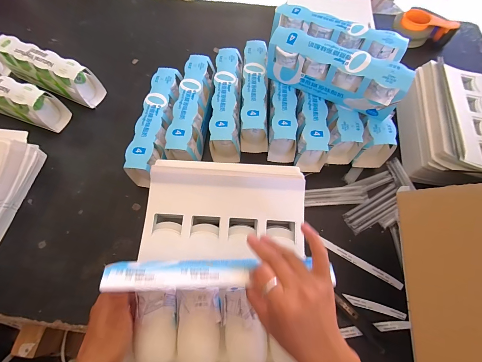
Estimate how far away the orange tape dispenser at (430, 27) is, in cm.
74.9
